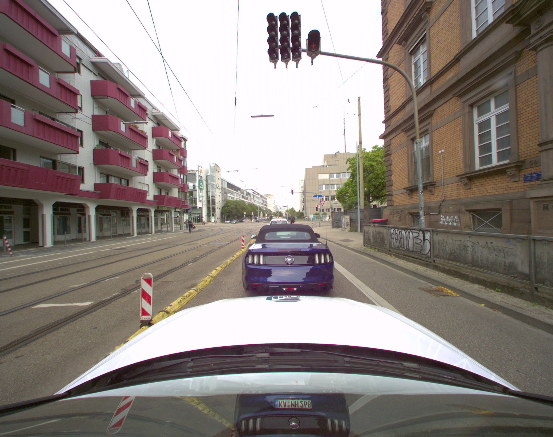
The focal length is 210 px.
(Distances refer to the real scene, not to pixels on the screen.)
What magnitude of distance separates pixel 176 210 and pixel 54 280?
27.0m

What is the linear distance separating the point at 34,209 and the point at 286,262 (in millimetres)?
23590

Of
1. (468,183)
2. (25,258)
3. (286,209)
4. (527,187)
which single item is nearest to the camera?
(527,187)

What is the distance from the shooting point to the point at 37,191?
12.5 meters

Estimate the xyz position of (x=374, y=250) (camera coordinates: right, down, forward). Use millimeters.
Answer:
(3775, 1322, 8260)

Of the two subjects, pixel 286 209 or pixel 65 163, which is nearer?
pixel 65 163

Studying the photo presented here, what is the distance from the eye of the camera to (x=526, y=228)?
544cm

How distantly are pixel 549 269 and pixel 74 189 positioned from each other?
2092 centimetres

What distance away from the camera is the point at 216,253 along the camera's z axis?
928 cm

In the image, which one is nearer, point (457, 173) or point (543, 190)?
point (543, 190)

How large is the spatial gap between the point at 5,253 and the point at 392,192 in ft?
69.5

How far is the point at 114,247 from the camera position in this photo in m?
13.2

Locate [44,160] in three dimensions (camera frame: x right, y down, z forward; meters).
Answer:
(-17.43, -4.10, 15.29)

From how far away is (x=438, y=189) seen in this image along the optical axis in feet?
28.4

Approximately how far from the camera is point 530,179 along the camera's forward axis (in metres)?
5.56

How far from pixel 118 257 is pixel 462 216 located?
44.6 feet

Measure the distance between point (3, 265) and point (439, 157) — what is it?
18.3 metres

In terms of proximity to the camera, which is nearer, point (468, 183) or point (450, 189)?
point (468, 183)

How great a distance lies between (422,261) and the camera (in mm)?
5773

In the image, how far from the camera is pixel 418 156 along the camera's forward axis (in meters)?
5.91

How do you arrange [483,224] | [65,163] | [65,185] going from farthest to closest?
[65,163] → [65,185] → [483,224]

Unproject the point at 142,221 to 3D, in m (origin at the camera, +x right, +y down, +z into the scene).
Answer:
(-18.97, 0.60, 28.41)

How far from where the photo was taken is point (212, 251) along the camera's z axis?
32.4 feet
